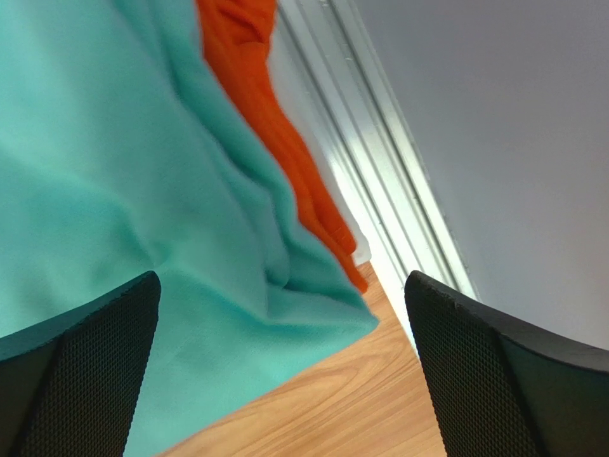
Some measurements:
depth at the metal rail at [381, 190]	23.9 cm.
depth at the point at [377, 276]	25.4 cm.
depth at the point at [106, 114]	14.1 cm.
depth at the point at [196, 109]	15.5 cm.
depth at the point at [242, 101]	16.3 cm.
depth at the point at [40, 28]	12.9 cm.
